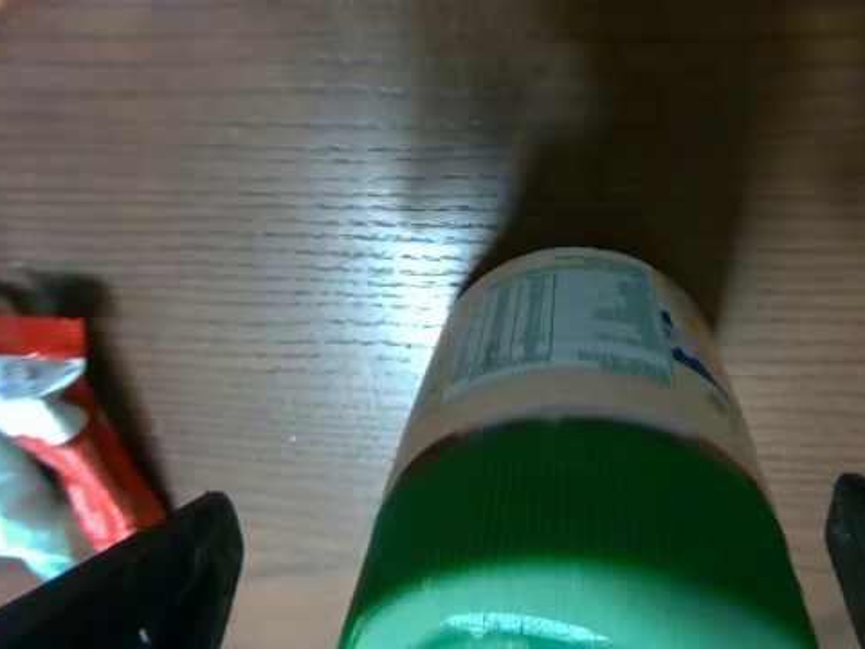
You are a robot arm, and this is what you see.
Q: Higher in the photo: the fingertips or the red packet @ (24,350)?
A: the red packet @ (24,350)
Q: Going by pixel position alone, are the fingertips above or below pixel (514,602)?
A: above
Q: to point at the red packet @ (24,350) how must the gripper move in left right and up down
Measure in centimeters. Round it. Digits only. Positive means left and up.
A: [12, 1]
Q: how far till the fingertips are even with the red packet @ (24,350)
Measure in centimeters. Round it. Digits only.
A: 5
